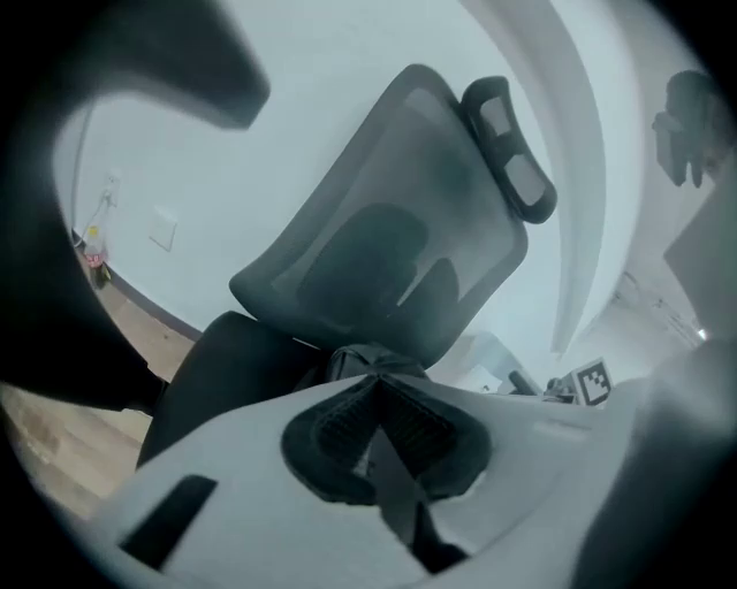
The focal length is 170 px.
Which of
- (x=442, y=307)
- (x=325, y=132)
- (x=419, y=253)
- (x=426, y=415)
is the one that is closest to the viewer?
(x=426, y=415)

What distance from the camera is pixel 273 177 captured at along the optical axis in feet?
0.751

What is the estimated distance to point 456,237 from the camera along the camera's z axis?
0.343 meters

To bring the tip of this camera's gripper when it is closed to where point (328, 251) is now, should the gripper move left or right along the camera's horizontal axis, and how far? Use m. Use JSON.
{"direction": "left", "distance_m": 0.077}

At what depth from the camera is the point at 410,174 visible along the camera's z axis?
0.265 m

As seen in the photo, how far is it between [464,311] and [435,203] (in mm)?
281

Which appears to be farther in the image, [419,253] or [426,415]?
[419,253]

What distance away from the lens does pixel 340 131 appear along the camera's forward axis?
0.217 meters

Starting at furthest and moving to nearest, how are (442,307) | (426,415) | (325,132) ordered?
(442,307)
(325,132)
(426,415)

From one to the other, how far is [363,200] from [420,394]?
0.263 m

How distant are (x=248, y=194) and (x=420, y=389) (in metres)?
0.350

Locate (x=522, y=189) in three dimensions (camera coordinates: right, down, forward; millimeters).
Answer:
(390, -269, 328)

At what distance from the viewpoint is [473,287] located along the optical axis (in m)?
0.412

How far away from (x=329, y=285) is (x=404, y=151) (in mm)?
267

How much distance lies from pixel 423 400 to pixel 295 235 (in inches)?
10.25

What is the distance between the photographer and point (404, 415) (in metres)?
0.085

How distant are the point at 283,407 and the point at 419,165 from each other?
36.6cm

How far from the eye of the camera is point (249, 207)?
0.239m

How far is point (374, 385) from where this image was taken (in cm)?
10.3

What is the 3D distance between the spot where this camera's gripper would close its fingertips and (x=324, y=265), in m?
0.209

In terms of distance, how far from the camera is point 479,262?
39.3 centimetres

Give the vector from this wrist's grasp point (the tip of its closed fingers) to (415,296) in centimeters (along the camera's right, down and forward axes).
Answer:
(8.1, -4.5, 24.5)

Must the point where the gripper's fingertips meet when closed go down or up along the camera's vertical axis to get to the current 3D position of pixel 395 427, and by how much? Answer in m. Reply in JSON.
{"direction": "down", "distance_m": 0.032}

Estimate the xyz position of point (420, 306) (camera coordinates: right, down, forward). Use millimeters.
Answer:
(106, 31, 369)

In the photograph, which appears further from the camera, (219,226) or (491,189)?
(491,189)

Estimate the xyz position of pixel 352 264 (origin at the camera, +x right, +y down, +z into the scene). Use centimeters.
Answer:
(-3.2, -4.8, 28.8)

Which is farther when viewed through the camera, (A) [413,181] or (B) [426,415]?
(A) [413,181]
